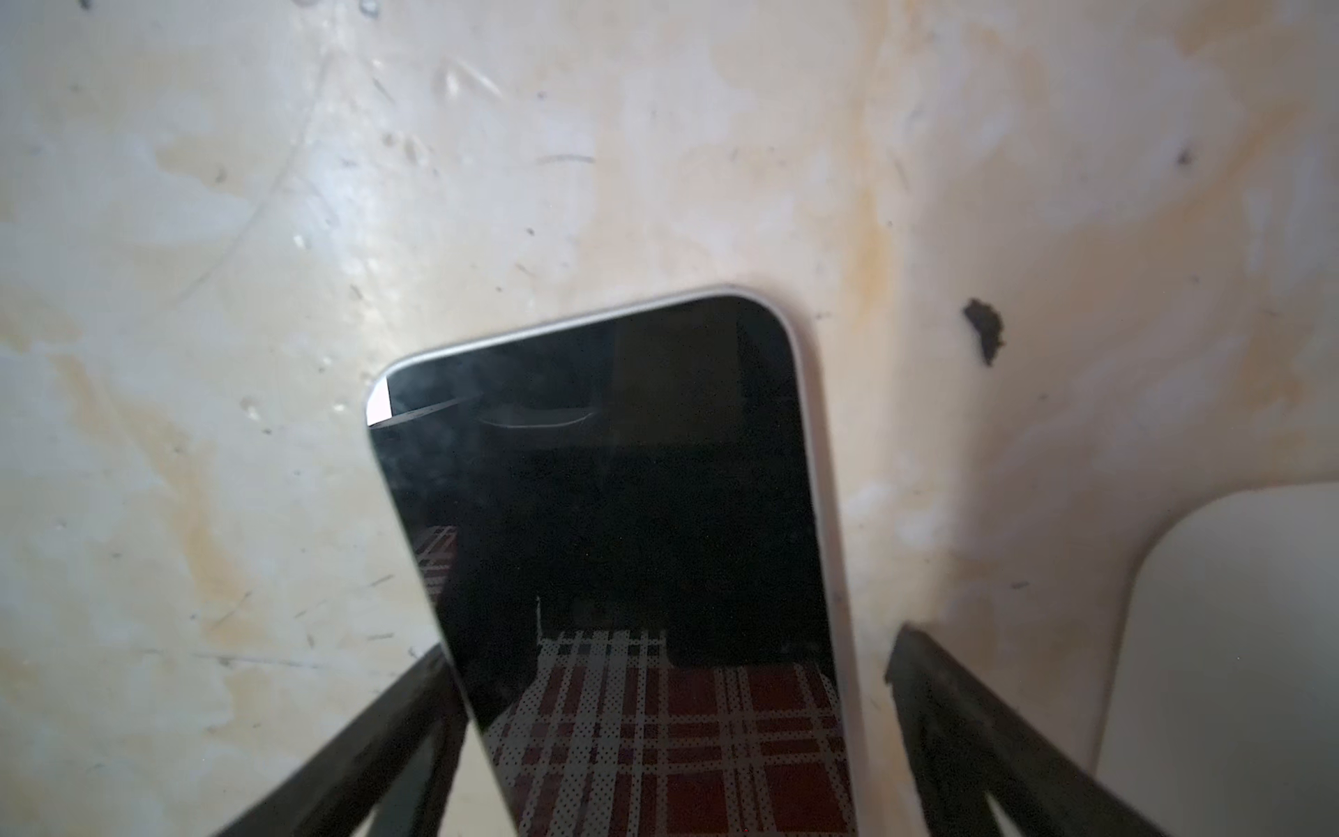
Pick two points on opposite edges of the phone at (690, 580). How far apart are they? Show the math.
Physical size ≈ 7.6 cm
Edge pixels: (442, 632), (830, 552)
Size in pixels = sqrt((830 - 442)^2 + (632 - 552)^2) = 396 px
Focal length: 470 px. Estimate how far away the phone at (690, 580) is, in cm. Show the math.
Distance = focal length * physical size / size in pixels = 470 * 7.6 / 396 = 9.0 cm
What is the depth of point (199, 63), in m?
0.072
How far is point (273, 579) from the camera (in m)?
0.098
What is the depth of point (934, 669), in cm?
8.3
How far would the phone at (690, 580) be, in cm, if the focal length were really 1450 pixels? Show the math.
Distance = focal length * physical size / size in pixels = 1450 * 7.6 / 396 = 27.8 cm
